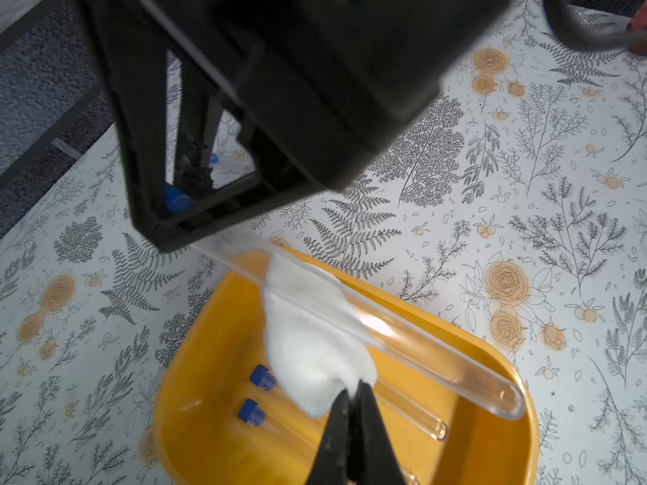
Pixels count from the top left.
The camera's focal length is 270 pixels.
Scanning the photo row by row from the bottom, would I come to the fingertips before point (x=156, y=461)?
no
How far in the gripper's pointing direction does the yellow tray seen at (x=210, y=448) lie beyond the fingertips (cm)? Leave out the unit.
5.6
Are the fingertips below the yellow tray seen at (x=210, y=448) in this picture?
no
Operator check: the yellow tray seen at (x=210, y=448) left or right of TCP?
left
